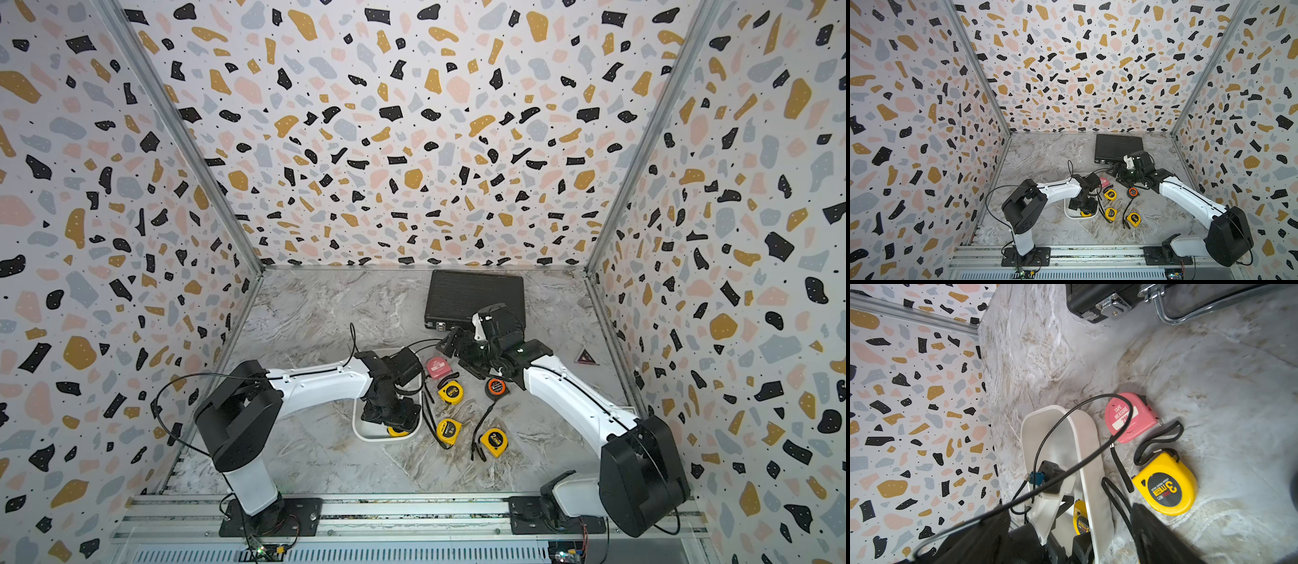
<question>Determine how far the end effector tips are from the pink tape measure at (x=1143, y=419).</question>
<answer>Around 5.5 in.</answer>
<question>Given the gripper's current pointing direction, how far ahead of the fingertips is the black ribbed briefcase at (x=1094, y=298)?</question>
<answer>Around 6.1 in.</answer>
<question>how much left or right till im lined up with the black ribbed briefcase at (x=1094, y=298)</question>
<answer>1.0 in to the right.</answer>
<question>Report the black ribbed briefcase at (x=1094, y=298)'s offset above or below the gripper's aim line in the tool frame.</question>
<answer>5.0 in up.</answer>
